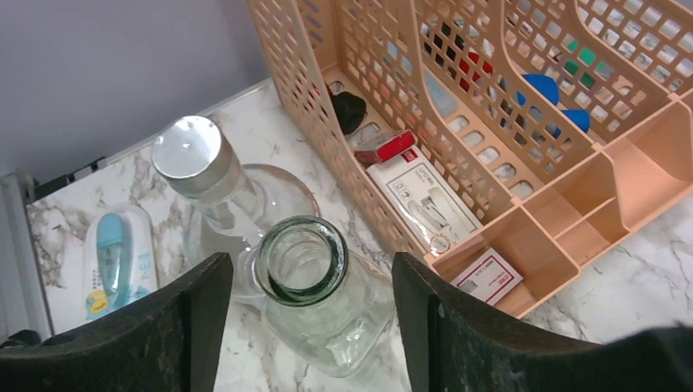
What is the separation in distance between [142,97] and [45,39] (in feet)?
0.36

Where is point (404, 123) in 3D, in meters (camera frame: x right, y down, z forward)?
(0.057, -0.071, 0.408)

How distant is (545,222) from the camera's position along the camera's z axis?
1.244ft

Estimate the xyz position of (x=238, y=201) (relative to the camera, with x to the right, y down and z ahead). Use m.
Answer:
(-0.056, 0.003, 0.210)

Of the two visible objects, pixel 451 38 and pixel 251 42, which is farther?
pixel 251 42

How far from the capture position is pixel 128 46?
1.319 ft

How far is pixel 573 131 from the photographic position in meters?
0.33

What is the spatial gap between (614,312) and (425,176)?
0.20 meters

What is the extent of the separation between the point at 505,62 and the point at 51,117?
1.497ft

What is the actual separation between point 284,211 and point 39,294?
325 millimetres

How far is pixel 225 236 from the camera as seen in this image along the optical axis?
0.788ft

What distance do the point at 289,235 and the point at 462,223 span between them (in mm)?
253

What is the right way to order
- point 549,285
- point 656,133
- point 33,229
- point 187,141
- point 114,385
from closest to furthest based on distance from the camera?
point 114,385
point 187,141
point 549,285
point 656,133
point 33,229

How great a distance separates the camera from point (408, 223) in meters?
0.35

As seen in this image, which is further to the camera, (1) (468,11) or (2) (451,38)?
(2) (451,38)

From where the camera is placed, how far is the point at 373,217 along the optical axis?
14.73 inches

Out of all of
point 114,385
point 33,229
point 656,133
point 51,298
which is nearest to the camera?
point 114,385

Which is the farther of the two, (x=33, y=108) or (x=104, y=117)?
(x=104, y=117)

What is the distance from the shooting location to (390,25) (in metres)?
0.33

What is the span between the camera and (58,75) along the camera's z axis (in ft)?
1.27

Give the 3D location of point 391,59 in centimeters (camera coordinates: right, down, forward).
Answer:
(3.9, -11.9, 36.2)

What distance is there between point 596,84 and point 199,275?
407 mm

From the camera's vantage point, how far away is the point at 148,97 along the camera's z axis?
46.0 cm
